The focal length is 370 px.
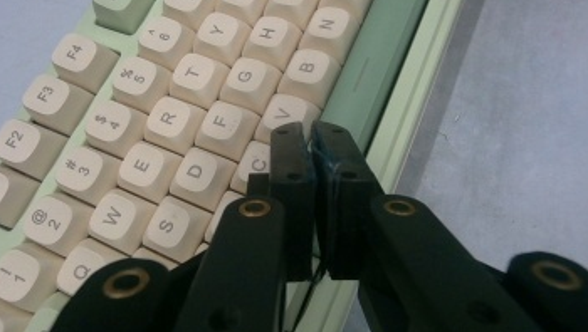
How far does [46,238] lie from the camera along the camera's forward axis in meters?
0.112

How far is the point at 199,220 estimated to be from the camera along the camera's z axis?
11.2cm

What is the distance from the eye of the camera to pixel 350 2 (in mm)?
132

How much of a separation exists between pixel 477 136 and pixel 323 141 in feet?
0.235

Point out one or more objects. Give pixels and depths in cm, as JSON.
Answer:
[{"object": "green space bar", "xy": [368, 69], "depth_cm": 12.1}]

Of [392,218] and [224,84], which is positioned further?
[224,84]

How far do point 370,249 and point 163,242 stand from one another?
63 millimetres

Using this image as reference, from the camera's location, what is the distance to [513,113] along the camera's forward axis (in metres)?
0.137

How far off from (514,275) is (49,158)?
14.2cm

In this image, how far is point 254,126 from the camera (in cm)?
12.4

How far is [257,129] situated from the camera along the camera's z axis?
12.1cm

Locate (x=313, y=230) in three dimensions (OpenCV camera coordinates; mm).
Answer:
(4, 15, 84)

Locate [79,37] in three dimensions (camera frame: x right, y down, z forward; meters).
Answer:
(-0.080, -0.048, 0.135)

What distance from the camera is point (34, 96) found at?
0.128 m

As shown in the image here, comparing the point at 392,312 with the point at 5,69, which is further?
the point at 5,69

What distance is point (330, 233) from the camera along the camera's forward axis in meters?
0.085

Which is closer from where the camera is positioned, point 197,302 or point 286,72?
point 197,302

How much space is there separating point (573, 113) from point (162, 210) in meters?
0.148
